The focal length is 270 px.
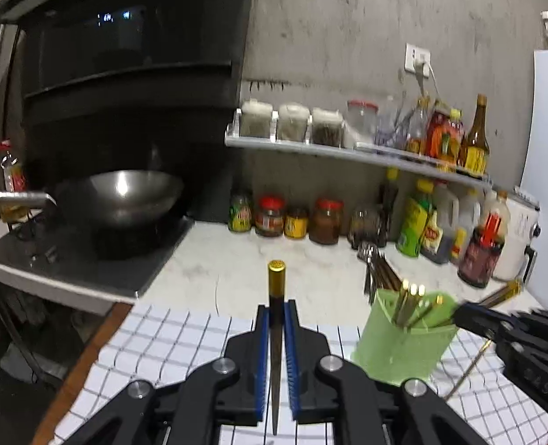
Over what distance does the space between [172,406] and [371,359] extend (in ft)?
1.162

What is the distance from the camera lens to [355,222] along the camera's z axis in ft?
2.547

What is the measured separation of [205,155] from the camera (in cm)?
77.4

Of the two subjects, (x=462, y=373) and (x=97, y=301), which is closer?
(x=462, y=373)

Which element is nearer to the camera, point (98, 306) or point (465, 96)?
point (98, 306)

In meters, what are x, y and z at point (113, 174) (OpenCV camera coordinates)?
(-0.505, -0.162, 0.746)

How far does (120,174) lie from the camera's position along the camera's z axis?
0.756m

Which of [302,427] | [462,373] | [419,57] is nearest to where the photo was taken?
[302,427]

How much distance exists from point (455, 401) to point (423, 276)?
423 millimetres

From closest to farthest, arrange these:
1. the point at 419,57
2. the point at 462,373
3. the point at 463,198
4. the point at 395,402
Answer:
the point at 395,402
the point at 462,373
the point at 419,57
the point at 463,198

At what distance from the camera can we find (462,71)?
63.4cm

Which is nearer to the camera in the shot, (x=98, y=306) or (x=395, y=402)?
(x=395, y=402)

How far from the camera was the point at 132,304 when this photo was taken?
0.462 metres

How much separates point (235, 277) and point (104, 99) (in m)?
0.697

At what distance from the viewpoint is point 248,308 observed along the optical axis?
505mm

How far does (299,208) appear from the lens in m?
0.816

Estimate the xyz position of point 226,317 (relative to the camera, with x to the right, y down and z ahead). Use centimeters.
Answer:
(-8.6, 17.2, 46.8)

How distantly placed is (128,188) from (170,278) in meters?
0.362

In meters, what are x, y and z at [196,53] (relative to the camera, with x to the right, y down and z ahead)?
(-0.208, -0.471, 0.622)

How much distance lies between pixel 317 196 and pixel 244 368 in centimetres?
76.9

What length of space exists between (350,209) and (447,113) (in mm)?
439

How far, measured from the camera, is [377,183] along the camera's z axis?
79.4 cm

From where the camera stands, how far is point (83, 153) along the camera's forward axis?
75.7cm
